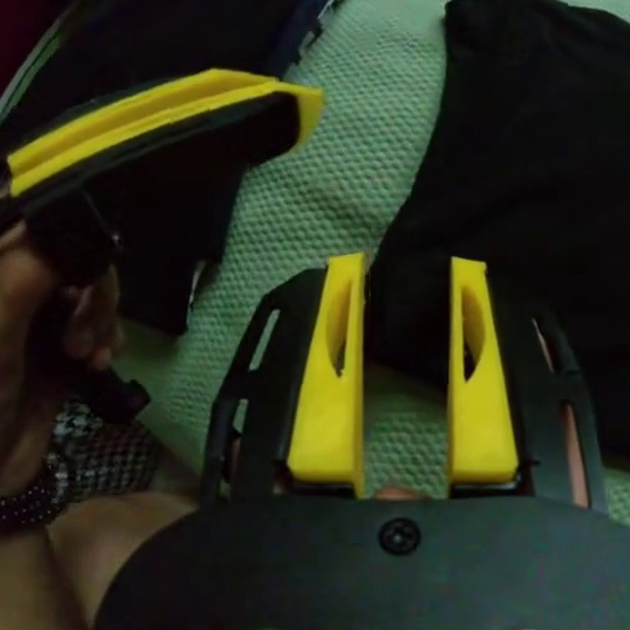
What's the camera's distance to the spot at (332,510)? That's 2.1 inches.
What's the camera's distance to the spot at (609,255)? That's 6.6 inches.
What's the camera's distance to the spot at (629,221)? That's 6.3 inches.
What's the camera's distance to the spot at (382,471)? That's 9.1 inches.
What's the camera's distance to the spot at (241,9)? That's 9.0 inches.
